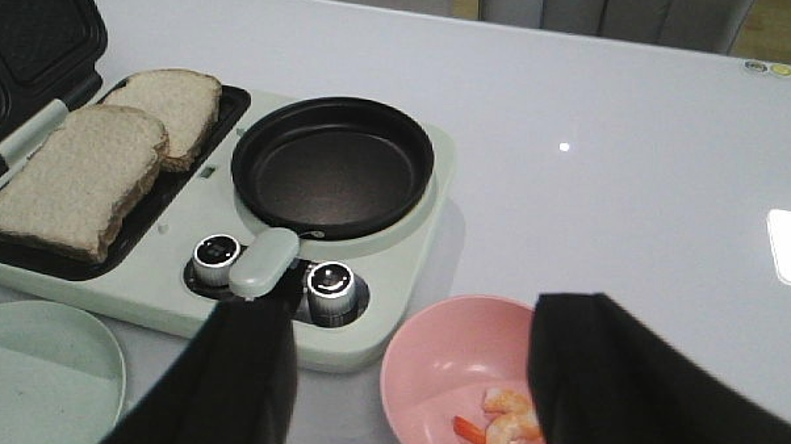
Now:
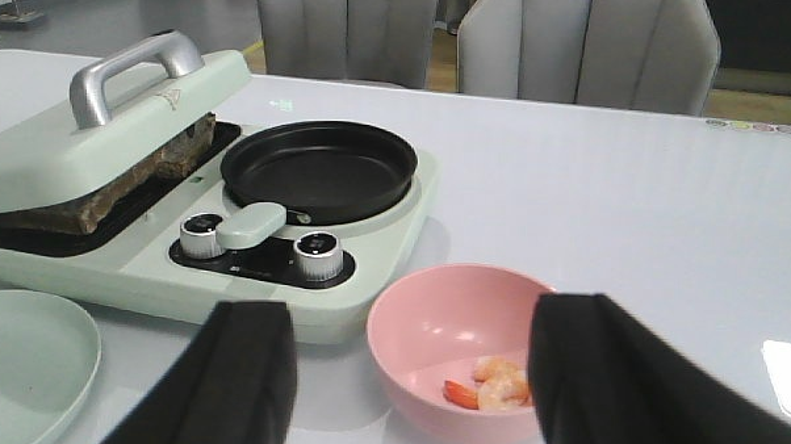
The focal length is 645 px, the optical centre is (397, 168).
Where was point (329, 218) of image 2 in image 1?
[342, 233]
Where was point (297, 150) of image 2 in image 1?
[309, 129]
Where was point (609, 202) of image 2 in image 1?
[630, 178]
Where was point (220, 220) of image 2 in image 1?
[233, 246]
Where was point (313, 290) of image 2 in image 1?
[327, 329]
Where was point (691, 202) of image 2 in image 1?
[716, 178]
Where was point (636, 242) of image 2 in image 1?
[654, 231]
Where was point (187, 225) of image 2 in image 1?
[200, 252]
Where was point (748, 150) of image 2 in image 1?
[784, 105]
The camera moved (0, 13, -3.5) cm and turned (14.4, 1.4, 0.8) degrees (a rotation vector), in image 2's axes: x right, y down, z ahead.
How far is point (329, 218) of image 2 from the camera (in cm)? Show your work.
Same point in image 1: (342, 233)
Lens distortion: small
With the camera's turn undone = (342, 233) rotated by (-14.4, -1.4, -0.8) degrees = (324, 406)
Shift in y = 406 − 218 = 188 px
Pixels from centre = 406 − 168 = 238 px
Depth = (focal length × move down − pixels from centre × move ahead) / shift = (645 × 13 − 238 × (-3.5)) / 188 = (8385 − (-833)) / 188 = 9218 / 188 = 49.0 cm
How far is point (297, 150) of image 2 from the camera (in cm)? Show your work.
Same point in image 1: (309, 129)
Lens distortion: small
With the camera's turn undone = (309, 129) rotated by (-14.4, -1.4, -0.8) degrees = (292, 294)
Shift in y = 294 − 150 = 144 px
Pixels from centre = 294 − 168 = 126 px
Depth = (focal length × move down − pixels from centre × move ahead) / shift = (645 × 13 − 126 × (-3.5)) / 144 = (8385 − (-441)) / 144 = 8826 / 144 = 61.3 cm
